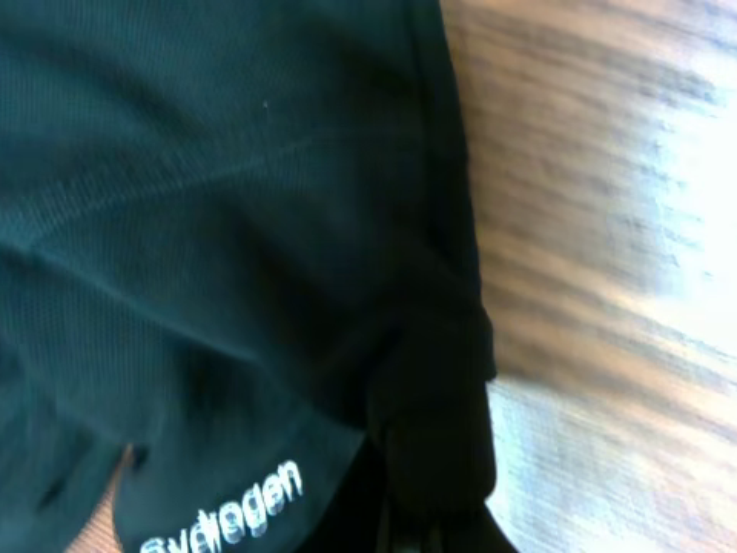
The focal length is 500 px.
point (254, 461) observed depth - 137 mm
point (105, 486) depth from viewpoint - 162 mm
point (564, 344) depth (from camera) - 106 mm
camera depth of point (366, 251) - 112 mm
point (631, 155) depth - 93 mm
